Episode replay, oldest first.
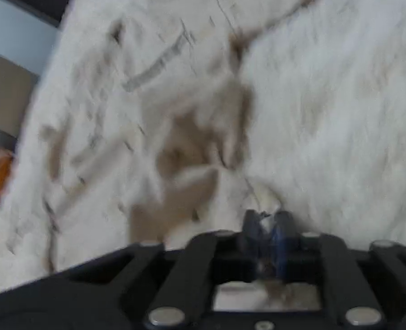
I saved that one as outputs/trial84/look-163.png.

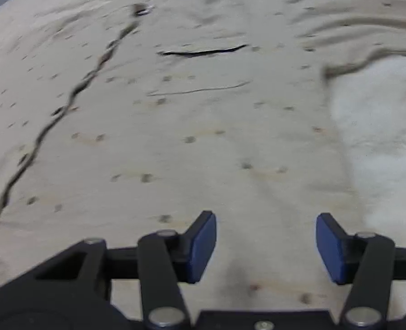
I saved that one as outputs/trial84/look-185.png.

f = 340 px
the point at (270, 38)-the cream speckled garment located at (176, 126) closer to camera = cream speckled garment located at (176, 126)
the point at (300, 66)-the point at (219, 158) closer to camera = point at (219, 158)
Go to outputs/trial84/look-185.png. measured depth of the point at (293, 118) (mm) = 288
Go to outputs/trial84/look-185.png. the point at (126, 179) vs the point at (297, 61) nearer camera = point at (126, 179)
